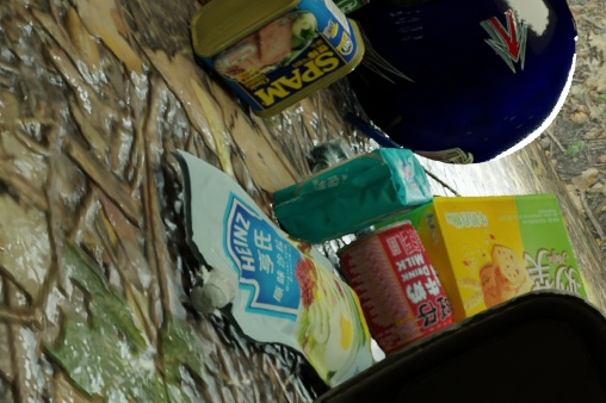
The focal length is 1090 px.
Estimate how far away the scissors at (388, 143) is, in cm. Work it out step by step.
Edge pixels: (346, 113), (458, 194)
Real size across the line of sight ≈ 14.1 cm
Size in pixels = √((458 - 346)² + (194 - 113)²) = 138 px
Depth = focal length · real size / size in pixels = 1090 · 14.1 / 138 = 111.4 cm
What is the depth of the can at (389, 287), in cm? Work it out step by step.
Edge pixels: (370, 231), (421, 339)
Real size across the line of sight ≈ 9.3 cm
Size in pixels = √((421 - 370)² + (339 - 231)²) = 119 px
Depth = focal length · real size / size in pixels = 1090 · 9.3 / 119 = 85.2 cm
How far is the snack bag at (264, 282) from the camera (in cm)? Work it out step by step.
Edge pixels: (184, 185), (382, 356)
Real size across the line of sight ≈ 16.0 cm
Size in pixels = √((382 - 184)² + (356 - 185)²) = 262 px
Depth = focal length · real size / size in pixels = 1090 · 16.0 / 262 = 66.6 cm
